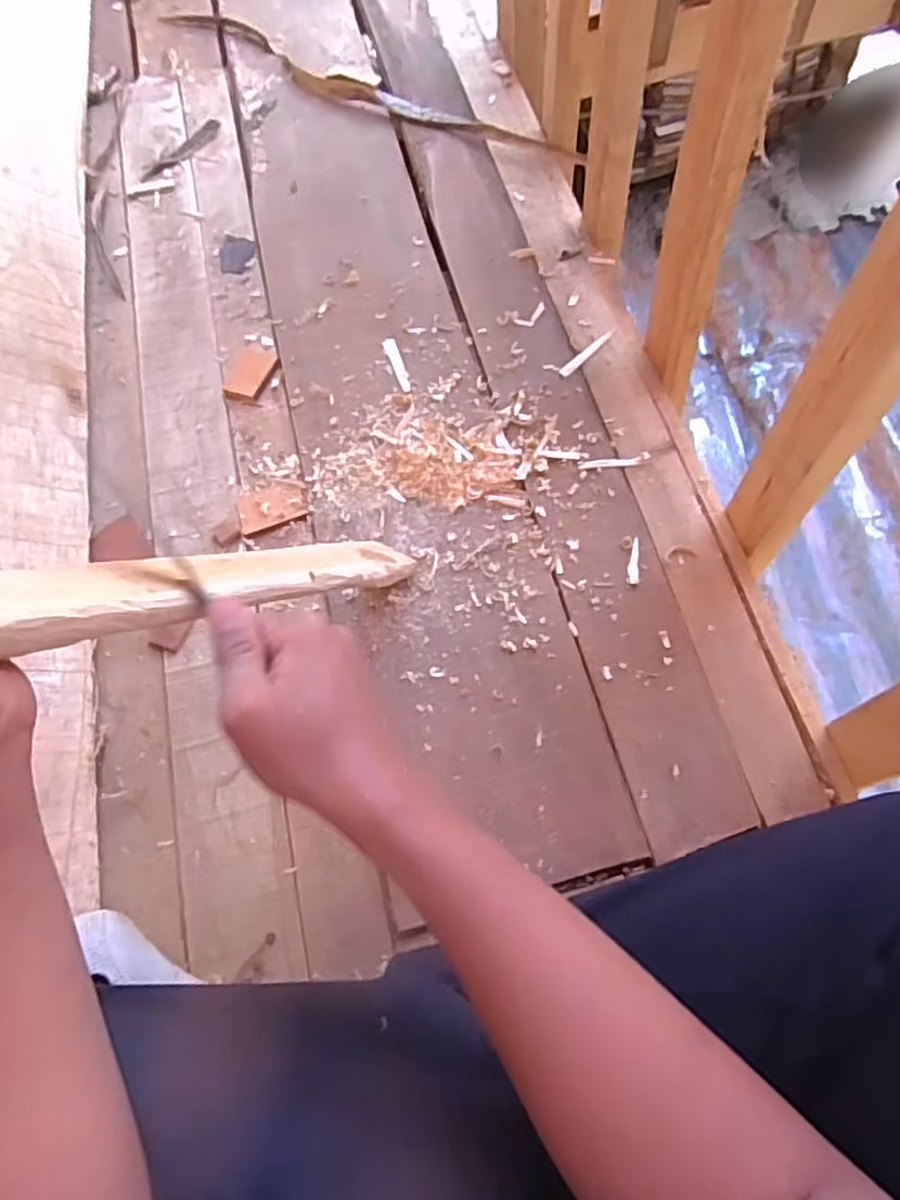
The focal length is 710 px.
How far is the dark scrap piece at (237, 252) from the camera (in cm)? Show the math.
Edge pixels: (237, 236), (237, 275)
Actual size ≈ 4.5 cm
Size in pixels = 275 − 236 = 39 px
Depth = focal length × actual size / size in pixels = 710 × 4.5 / 39 = 81.9 cm
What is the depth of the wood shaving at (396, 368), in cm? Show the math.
Edge pixels: (386, 339), (408, 393)
Actual size ≈ 6.1 cm
Size in pixels = √((408 − 386)² + (393 − 339)²) = 58 px
Depth = focal length × actual size / size in pixels = 710 × 6.1 / 58 = 74.7 cm
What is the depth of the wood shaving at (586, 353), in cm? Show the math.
Edge pixels: (559, 375), (614, 331)
Actual size ≈ 7.0 cm
Size in pixels = √((614 − 559)² + (375 − 331)²) = 70 px
Depth = focal length × actual size / size in pixels = 710 × 7.0 / 70 = 71.0 cm
